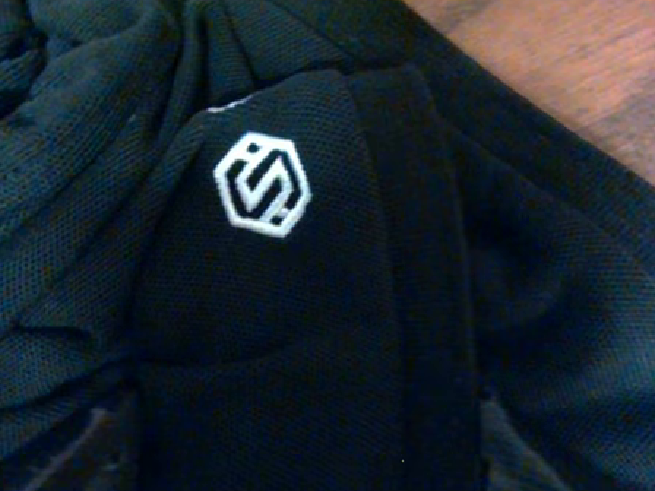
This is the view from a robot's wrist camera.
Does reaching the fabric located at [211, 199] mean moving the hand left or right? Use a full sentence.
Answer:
Relative to the end effector, the fabric falls on the left.
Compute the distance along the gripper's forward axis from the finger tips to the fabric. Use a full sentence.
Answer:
In the pointing direction, the distance still to close between the jaws and the fabric is 1 centimetre.
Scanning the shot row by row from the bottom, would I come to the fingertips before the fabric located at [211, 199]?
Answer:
Yes.
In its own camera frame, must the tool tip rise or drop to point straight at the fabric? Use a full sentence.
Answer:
For the jaws to point directly at the fabric, the camera frame direction is up.
